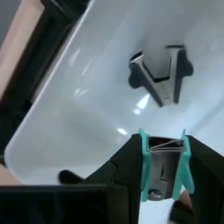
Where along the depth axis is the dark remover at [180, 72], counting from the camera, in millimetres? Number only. 175
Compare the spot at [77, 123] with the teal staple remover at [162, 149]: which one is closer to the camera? teal staple remover at [162, 149]
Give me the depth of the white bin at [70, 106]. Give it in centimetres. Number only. 20.4
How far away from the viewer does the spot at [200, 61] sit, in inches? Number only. 6.7
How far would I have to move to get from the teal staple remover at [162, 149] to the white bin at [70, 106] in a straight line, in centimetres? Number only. 13.0
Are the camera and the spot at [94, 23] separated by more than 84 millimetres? Yes
